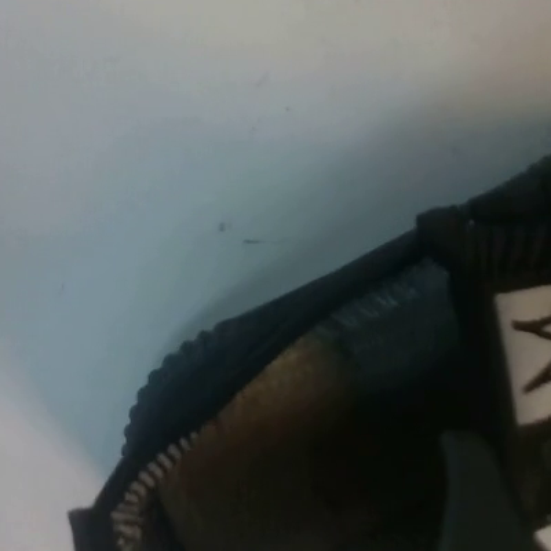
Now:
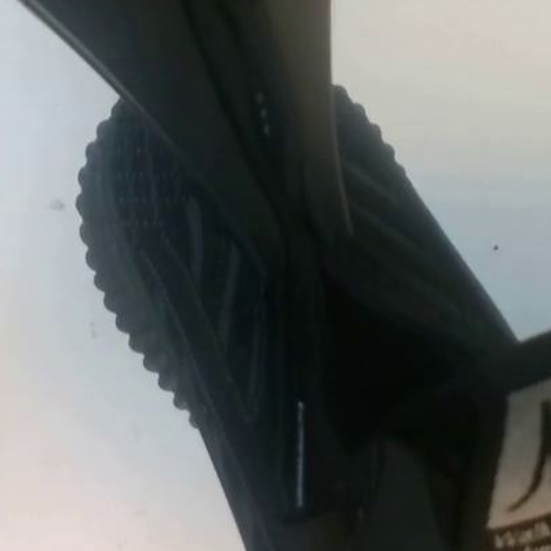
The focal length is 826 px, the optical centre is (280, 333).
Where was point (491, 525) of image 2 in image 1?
moved
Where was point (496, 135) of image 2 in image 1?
out of view
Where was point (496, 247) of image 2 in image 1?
out of view
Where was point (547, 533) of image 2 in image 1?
moved
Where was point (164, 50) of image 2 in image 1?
moved
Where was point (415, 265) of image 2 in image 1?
moved
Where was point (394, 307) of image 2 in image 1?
moved
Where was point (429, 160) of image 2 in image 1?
out of view
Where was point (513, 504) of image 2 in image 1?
moved
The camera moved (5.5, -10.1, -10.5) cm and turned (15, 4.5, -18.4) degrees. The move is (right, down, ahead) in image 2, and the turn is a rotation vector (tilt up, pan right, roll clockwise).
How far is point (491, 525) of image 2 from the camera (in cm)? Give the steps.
In image 1: it moved, so can't triangulate
Depth ≈ 13.2 cm
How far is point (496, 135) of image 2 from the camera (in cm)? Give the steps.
In image 1: out of view, so can't triangulate
Depth ≈ 48.3 cm
